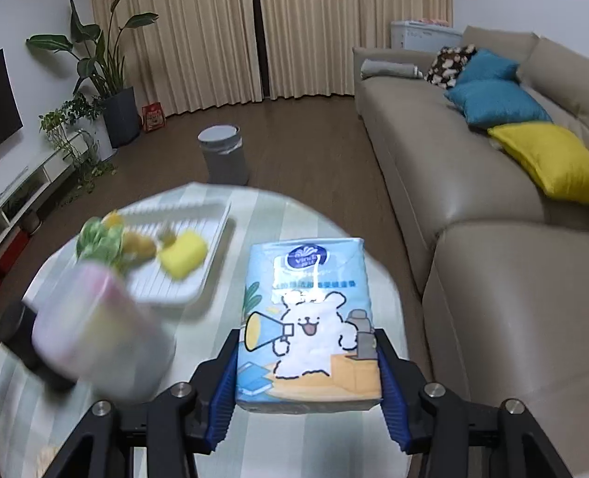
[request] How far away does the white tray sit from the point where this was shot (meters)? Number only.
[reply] 0.315
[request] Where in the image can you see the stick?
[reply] not in frame
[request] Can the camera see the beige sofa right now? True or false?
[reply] true
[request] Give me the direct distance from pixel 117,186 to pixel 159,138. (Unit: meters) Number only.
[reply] 0.798
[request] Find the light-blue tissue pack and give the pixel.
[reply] 308,323
